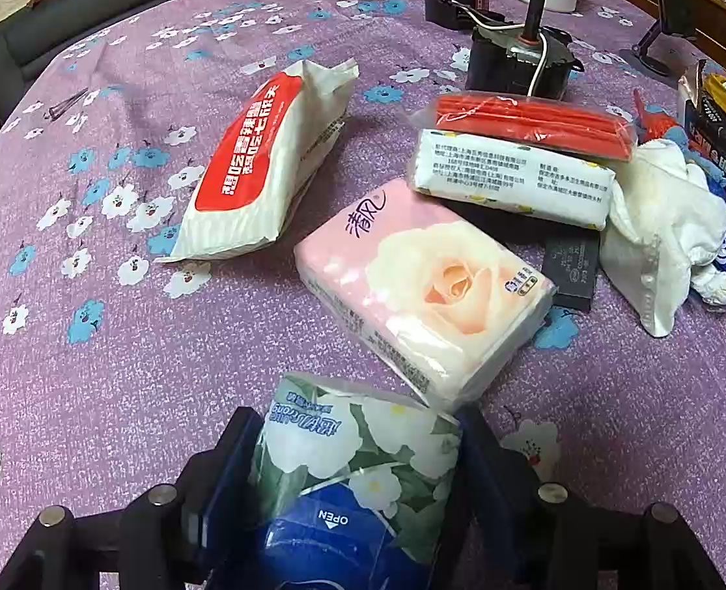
**Question:** Relative to the camera, is the blue tissue pack at (340, 517) nearer than the surface at (267, 347)?
**Answer:** Yes

**Question:** At what distance from the camera does the surface at (254, 245) appear, in inches? Tell me briefly.
**Answer:** Somewhere near 5.2 inches.

**Question:** How far away from the viewer does the surface at (171, 60) sit, in inches? Answer in a sentence.
**Answer:** It's about 11.7 inches away.

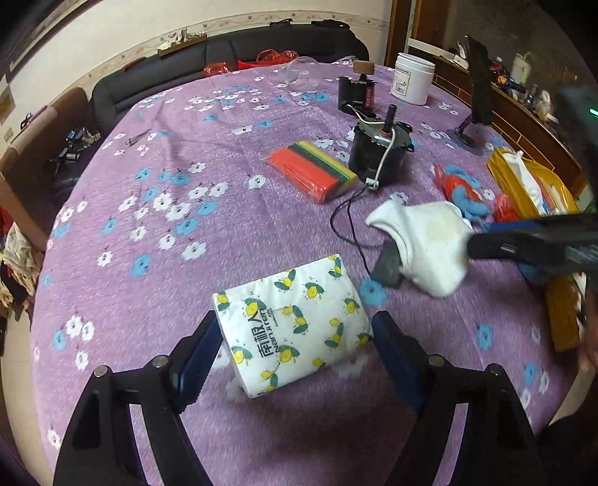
**Question:** Relative to the camera, is the white jar at (410, 82) nearer than the black motor at (378, 153)?
**Answer:** No

**Question:** At what distance from the camera does the striped sponge pack at (318, 168) appear, in inches? Tell me briefly.
**Answer:** Somewhere near 8.3 inches.

**Question:** How far away from the viewer does the tissue pack at (292, 328) sit, in inches? Answer in a sentence.
**Answer:** It's about 4.0 inches away.

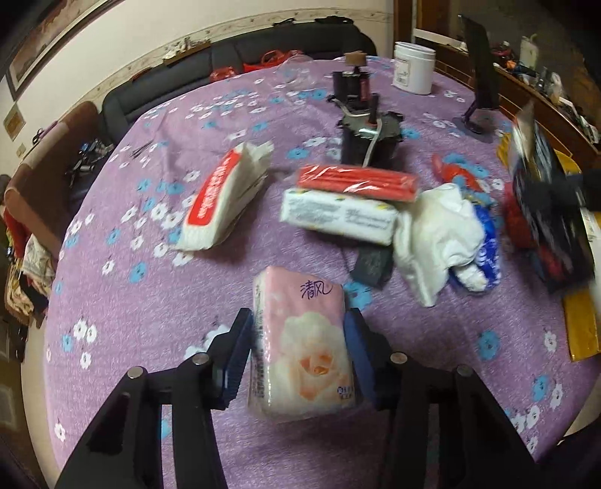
**Question:** Relative to the camera, is the pink tissue pack at (300, 345) nearer than the crumpled white cloth at (435, 233)?
**Answer:** Yes

**Question:** At what distance from the camera does the red-and-white tissue pack at (222, 196) appear, in inches? Tell me briefly.
**Answer:** Somewhere near 6.6 inches.

**Question:** How far away from the viewer does the white pack at (338, 214) sit, in inches? Answer in a sentence.
**Answer:** It's about 5.5 inches away.

